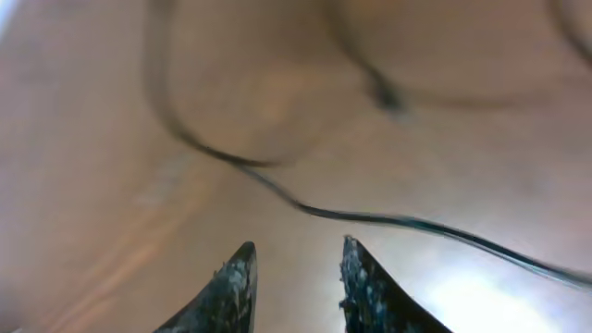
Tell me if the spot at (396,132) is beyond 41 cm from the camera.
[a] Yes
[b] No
b
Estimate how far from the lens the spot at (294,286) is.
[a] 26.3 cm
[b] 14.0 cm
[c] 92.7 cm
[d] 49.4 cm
a
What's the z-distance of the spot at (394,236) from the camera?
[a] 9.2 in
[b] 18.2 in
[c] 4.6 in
a
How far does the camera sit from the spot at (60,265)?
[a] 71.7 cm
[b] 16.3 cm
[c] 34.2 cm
c
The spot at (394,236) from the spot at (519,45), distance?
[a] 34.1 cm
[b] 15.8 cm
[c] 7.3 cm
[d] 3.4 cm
b
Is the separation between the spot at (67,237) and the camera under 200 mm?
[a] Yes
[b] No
b
